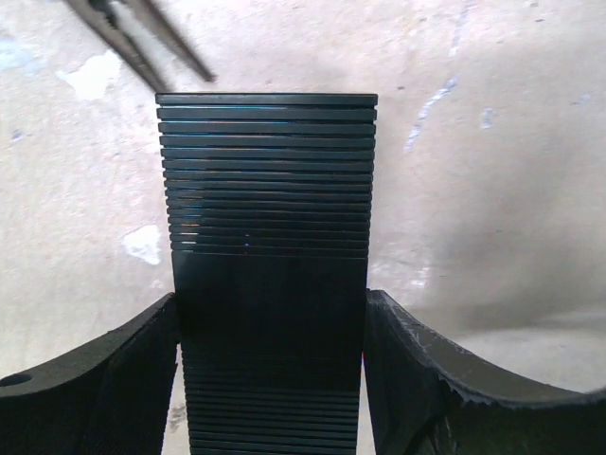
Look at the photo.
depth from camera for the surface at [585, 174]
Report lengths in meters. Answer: Around 0.168 m
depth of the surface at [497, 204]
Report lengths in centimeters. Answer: Around 17.1 cm
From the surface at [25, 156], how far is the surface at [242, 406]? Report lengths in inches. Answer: Around 5.2 in
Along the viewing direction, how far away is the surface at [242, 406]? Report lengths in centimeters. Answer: Around 14.9 cm
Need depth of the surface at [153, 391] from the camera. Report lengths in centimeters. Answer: Around 10.3 cm
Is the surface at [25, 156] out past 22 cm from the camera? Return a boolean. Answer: False
